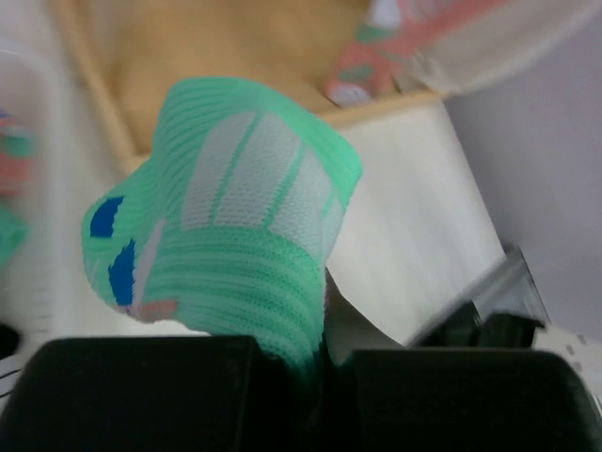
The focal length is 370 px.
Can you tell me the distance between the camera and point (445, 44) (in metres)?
0.609

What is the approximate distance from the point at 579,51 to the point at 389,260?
450 mm

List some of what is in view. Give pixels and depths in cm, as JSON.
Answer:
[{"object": "sock", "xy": [236, 227], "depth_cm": 7.4}]

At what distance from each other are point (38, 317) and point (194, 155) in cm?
32.1

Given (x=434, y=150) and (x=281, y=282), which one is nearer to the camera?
(x=281, y=282)

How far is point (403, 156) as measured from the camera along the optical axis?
62.1cm

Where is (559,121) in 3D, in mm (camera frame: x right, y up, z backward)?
(438, 182, -628)

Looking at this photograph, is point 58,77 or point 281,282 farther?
point 58,77

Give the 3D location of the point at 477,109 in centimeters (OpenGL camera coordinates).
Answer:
(34.2, 23.3, -72.7)

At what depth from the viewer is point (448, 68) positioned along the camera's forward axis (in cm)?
61.9

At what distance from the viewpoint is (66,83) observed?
377 millimetres

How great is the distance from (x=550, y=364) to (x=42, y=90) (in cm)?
37.9

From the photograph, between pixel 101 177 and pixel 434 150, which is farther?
pixel 434 150

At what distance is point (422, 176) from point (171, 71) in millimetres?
427

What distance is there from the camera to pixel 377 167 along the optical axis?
584 millimetres

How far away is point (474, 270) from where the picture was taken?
2.171 ft

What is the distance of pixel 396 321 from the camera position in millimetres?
546

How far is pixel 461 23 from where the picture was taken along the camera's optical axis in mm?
389
